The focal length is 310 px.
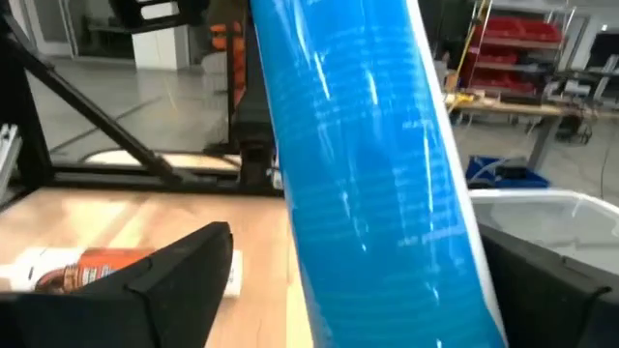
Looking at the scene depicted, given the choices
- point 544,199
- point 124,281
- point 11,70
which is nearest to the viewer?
point 124,281

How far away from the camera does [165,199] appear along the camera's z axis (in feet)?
1.682

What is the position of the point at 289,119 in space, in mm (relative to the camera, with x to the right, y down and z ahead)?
(-5, -13, 74)

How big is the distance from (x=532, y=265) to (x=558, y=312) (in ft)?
0.033

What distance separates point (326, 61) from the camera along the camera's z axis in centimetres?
6.9

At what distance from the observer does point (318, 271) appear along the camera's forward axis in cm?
7.1

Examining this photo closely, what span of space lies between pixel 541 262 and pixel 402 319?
3.6cm

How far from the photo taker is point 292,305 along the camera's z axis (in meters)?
0.333

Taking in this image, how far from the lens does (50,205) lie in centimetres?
47.2

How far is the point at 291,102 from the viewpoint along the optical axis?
7.3 centimetres

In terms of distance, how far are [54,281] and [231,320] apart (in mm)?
175

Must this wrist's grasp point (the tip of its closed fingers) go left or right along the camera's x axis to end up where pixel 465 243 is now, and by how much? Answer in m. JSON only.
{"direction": "right", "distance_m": 0.023}

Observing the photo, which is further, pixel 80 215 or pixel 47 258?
pixel 80 215

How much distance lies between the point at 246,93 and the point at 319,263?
17.75 inches

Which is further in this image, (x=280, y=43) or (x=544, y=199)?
(x=544, y=199)

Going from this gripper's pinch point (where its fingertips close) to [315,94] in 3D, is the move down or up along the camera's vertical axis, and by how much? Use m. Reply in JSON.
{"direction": "up", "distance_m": 0.037}

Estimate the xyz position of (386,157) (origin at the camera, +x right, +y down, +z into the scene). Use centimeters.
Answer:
(1.6, -0.4, 6.6)

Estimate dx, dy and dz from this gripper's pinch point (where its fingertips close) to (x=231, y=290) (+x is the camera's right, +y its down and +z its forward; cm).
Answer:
(-9.5, 10.3, 22.1)

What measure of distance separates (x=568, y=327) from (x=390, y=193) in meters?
0.044

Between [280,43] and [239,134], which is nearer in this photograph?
[280,43]

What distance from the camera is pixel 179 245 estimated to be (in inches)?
3.16

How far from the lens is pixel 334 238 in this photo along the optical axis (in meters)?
0.068

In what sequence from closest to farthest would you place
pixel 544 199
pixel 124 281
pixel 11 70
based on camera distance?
pixel 124 281 → pixel 544 199 → pixel 11 70

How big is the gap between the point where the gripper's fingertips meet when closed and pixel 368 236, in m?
0.044

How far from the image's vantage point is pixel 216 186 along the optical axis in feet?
1.759

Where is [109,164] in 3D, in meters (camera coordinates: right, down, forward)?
(-0.363, -0.019, 0.559)
